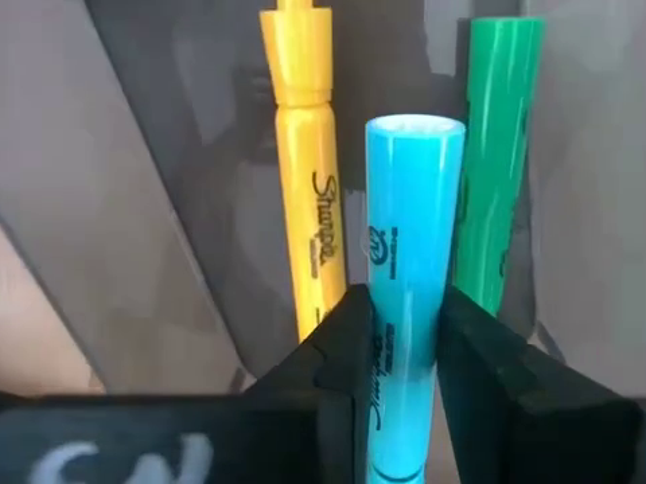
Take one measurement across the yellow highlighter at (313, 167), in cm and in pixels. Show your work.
Actual size: about 1.5 cm
Endpoints: (280, 171), (335, 165)
Apparent size = sqrt((335 - 280)^2 + (171 - 165)^2) = 55 px
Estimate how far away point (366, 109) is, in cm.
13.4
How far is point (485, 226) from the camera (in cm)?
12.9
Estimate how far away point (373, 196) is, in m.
0.08
